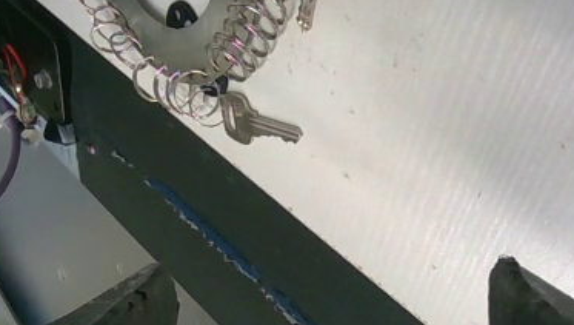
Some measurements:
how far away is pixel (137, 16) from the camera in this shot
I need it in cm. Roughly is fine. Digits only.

35

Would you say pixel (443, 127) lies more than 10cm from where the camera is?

yes

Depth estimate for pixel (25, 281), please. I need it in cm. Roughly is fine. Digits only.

72

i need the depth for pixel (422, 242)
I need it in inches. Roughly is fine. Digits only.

10

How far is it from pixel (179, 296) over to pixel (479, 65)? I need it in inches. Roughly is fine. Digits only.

11

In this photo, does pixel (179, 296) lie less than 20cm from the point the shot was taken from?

no

